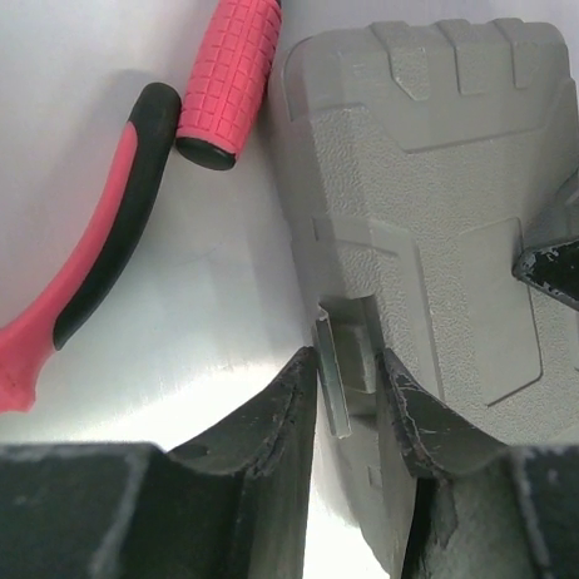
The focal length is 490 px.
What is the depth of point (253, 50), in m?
0.152
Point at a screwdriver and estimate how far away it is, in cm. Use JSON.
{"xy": [229, 74], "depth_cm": 14.8}
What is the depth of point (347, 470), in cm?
19.9
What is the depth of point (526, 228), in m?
0.197
